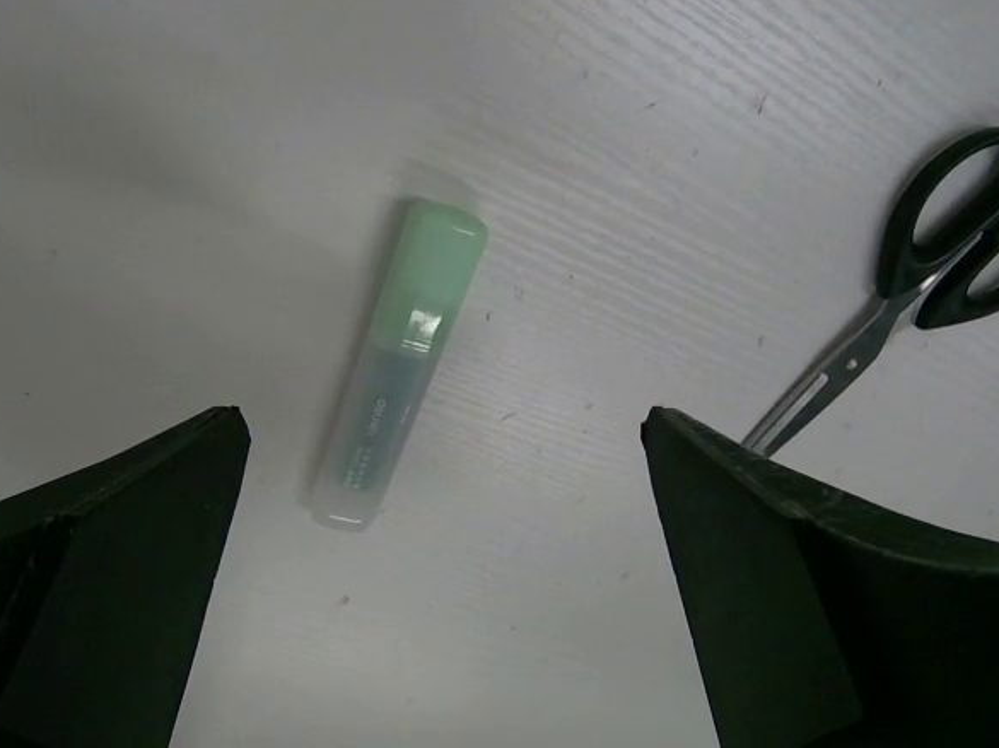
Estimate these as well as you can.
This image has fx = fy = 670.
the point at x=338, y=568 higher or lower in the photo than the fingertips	lower
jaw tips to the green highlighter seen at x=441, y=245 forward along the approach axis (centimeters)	6
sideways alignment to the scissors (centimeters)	16 to the right
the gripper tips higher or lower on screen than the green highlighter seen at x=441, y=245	lower
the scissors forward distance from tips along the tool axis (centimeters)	8
